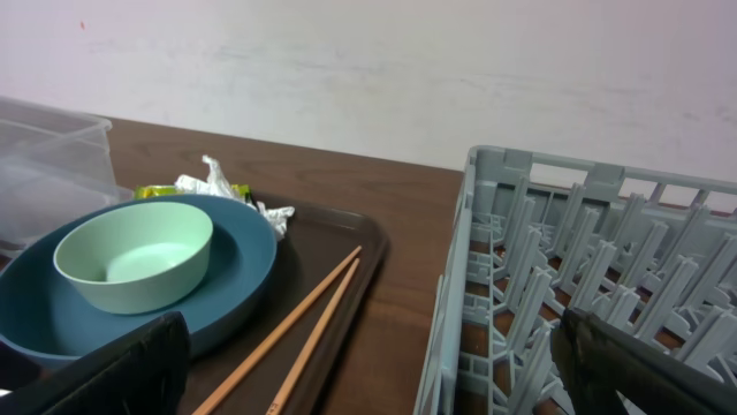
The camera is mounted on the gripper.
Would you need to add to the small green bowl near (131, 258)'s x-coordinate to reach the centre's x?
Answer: yes
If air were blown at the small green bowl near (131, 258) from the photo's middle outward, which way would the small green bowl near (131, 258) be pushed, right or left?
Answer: left
